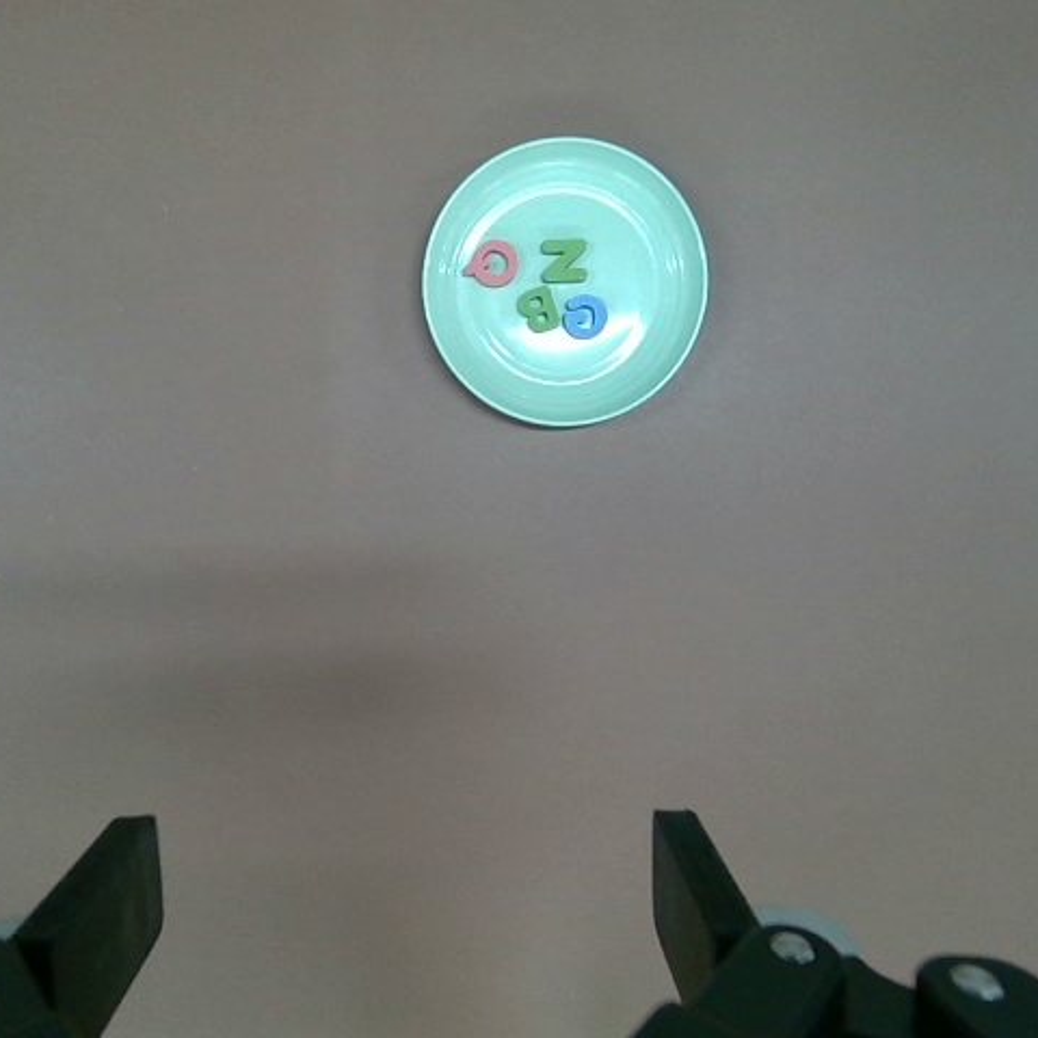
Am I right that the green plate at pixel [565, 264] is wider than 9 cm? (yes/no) Yes
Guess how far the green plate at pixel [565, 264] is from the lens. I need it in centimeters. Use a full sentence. By my estimate, the green plate at pixel [565, 264] is 59.8 cm from the camera.
